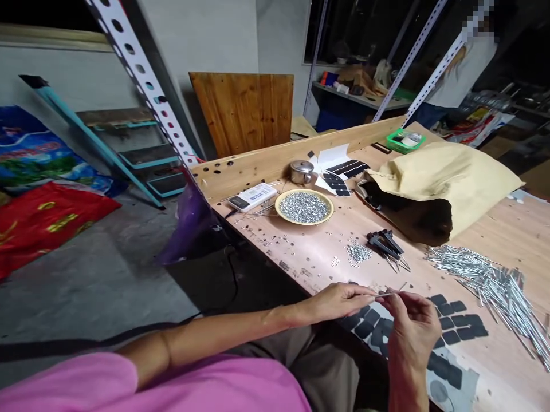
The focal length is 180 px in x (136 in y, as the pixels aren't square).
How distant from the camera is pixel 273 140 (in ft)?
5.06

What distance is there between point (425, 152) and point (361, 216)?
0.48m

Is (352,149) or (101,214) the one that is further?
(101,214)

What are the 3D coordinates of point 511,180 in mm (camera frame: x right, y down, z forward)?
(983, -146, 583)

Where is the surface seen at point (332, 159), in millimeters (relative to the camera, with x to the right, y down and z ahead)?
(259, -281, 795)

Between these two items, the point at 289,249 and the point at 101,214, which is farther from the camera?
the point at 101,214

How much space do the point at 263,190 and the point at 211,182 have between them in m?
0.15

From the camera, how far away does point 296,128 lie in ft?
5.79

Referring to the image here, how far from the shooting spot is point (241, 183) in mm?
618

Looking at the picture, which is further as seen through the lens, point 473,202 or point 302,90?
point 302,90

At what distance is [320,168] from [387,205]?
1.093 feet

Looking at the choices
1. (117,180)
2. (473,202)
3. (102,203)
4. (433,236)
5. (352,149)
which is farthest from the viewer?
(117,180)

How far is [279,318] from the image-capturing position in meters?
0.27

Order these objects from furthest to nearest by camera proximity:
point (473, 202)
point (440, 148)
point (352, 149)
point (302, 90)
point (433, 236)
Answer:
point (302, 90), point (352, 149), point (440, 148), point (433, 236), point (473, 202)

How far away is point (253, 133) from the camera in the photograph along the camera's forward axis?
1402mm

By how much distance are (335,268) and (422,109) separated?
2106 millimetres

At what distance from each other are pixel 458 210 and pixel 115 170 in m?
2.04

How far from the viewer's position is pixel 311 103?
1.91 metres

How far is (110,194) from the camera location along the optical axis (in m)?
1.56

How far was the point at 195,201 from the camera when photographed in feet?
1.97

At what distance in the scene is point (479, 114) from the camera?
193.9 cm

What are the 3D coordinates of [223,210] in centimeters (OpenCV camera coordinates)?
(-14.5, 1.9, 59.0)

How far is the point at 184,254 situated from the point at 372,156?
106.5 centimetres
